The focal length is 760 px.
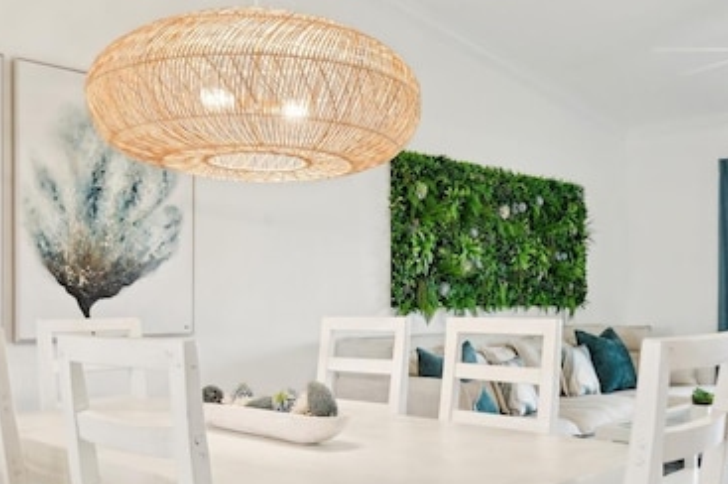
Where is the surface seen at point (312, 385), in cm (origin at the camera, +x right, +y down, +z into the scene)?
(-13, 37, 193)

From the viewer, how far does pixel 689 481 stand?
2.22 metres

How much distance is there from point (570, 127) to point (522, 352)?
242 cm

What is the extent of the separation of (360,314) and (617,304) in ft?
11.4

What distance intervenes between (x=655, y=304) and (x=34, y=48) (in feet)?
18.8

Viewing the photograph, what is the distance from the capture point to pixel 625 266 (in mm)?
7200

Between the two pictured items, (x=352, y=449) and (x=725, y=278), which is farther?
(x=725, y=278)

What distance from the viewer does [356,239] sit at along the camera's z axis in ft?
14.8

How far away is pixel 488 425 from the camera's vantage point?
241cm

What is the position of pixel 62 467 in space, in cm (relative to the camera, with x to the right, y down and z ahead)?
(-74, 55, 181)

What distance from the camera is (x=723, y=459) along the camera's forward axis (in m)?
1.45

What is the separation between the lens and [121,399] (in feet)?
8.50

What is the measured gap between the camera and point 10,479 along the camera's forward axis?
1618 mm

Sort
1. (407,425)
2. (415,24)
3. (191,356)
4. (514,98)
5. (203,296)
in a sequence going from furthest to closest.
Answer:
(514,98), (415,24), (203,296), (407,425), (191,356)

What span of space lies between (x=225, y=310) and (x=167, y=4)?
1472mm

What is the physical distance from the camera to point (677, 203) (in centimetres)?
703

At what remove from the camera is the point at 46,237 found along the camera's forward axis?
122 inches

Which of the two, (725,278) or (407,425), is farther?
(725,278)

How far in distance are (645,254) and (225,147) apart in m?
5.89

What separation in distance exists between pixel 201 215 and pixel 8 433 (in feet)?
6.96

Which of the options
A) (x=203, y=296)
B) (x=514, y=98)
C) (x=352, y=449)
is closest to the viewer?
(x=352, y=449)

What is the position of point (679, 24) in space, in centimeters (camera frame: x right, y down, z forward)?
(195, -134, 496)
